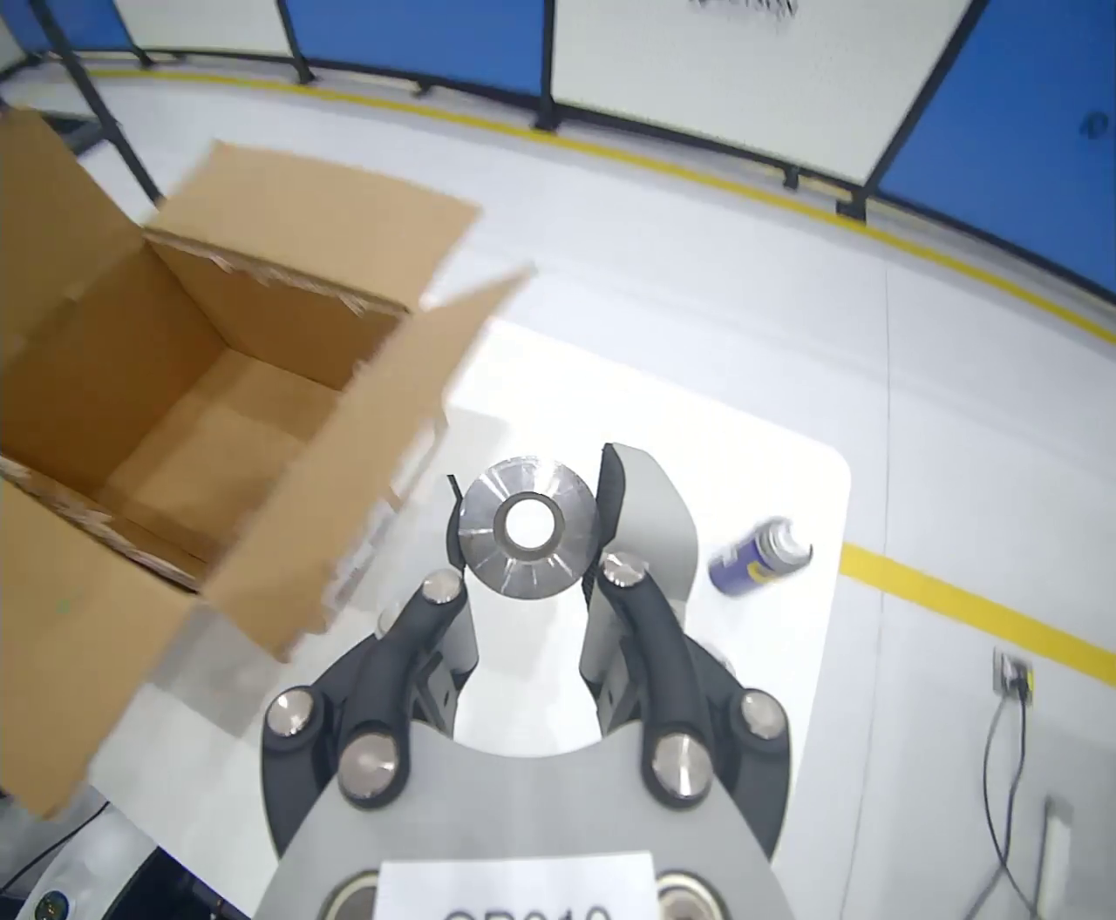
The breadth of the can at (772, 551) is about 3.6 cm.
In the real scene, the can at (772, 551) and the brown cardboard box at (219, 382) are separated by 58.5 cm, point to point.
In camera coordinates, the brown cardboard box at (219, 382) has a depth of 47.2 cm.
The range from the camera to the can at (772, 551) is 30.2 cm.
